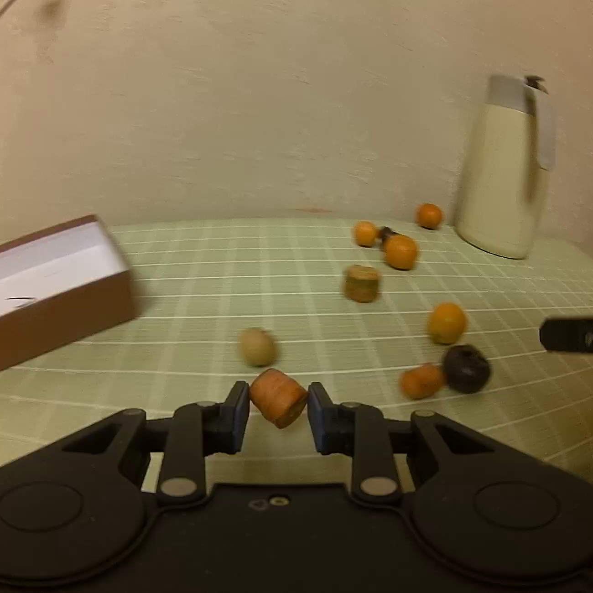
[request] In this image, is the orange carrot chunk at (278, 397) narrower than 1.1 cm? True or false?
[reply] false
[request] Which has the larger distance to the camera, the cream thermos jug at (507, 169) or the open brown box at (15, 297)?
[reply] the cream thermos jug
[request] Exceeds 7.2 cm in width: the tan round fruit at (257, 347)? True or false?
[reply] false
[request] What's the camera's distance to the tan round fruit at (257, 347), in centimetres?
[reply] approx. 22.1 cm
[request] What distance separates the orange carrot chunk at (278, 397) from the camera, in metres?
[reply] approx. 0.146 m
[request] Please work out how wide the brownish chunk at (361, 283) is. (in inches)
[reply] approx. 1.4 in
